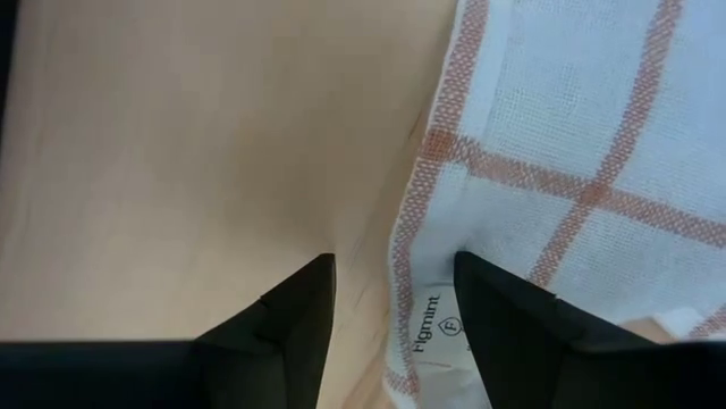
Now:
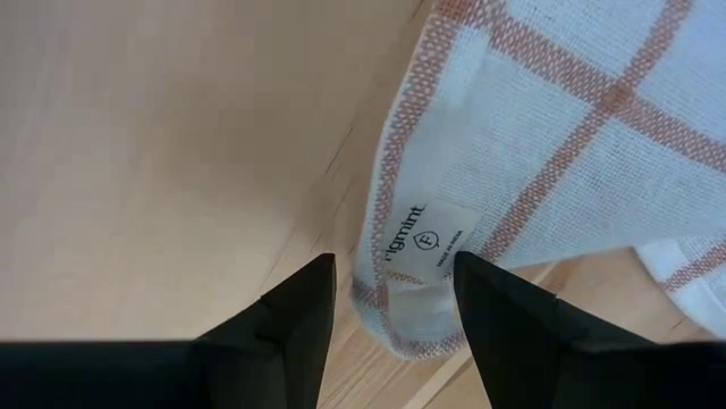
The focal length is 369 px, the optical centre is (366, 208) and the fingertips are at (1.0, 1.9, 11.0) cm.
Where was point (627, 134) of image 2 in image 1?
[615, 220]
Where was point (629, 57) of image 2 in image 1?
[598, 162]
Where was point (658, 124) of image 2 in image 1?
[643, 209]
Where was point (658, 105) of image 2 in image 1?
[637, 193]
